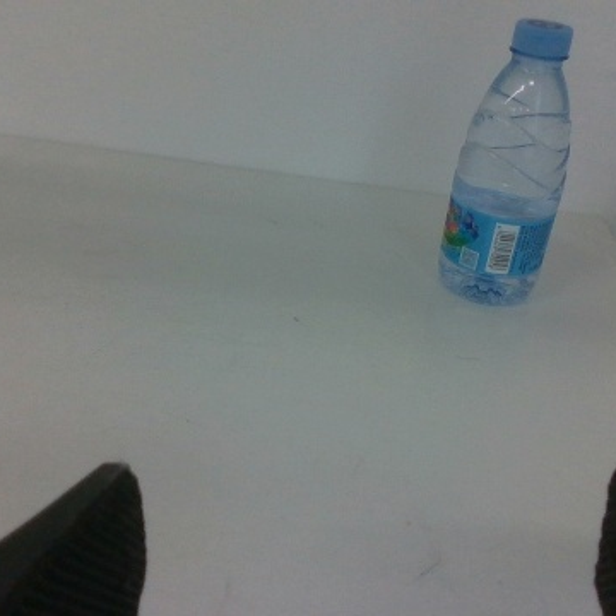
Specify the displacement of the fingertips to the blue cap at [539, 36], resolved along the gripper's left-right, up-down and forward-back axes. [centimeters] Round it.
=> 10 centimeters right, then 6 centimeters up, then 35 centimeters forward.
How far should the hand move laterally to line up with the bottle at [514, 156] (centimeters)? Round it.
=> 9 centimeters right.
if the hand moves 61 centimeters straight ahead, does it still fall short of the bottle at [514, 156]
Reply YES or NO.
=> NO.
